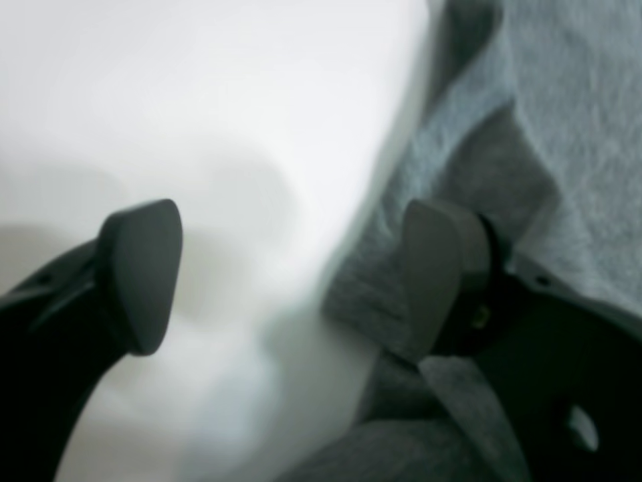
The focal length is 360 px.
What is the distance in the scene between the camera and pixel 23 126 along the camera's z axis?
0.143m

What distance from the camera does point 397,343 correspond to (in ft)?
0.483

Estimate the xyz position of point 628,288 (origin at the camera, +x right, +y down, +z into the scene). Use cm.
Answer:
(13.3, 2.0, 16.3)

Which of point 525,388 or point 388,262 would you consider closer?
point 525,388

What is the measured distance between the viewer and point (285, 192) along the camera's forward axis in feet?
0.532

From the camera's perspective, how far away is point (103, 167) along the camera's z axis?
147 millimetres

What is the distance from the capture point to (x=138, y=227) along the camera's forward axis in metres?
0.081

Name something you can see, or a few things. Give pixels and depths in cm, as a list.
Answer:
- t-shirt (602,167): 18.3 cm

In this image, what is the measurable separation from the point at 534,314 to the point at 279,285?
0.104 meters

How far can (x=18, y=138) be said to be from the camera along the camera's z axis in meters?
0.142

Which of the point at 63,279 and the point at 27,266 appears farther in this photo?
the point at 27,266

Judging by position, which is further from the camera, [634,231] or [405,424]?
[634,231]

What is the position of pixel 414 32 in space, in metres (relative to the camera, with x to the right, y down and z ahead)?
(0.046, -0.103, 0.183)

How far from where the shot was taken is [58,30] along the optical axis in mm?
151

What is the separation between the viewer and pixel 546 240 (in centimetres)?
14.0

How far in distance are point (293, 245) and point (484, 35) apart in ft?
0.468

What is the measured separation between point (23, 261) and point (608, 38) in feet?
1.006

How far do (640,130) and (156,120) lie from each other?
247 millimetres
